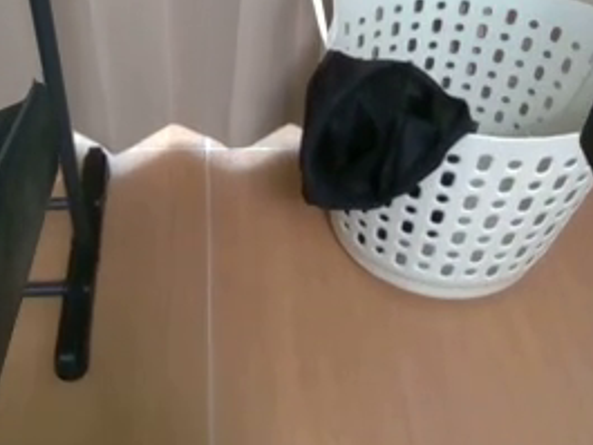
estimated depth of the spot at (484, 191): 88 cm
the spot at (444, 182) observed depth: 88 cm
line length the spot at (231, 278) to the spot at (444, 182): 35 cm
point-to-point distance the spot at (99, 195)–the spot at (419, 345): 52 cm
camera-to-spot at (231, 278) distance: 106 cm
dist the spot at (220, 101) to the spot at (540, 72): 49 cm
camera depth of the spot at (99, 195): 112 cm
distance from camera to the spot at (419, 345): 101 cm
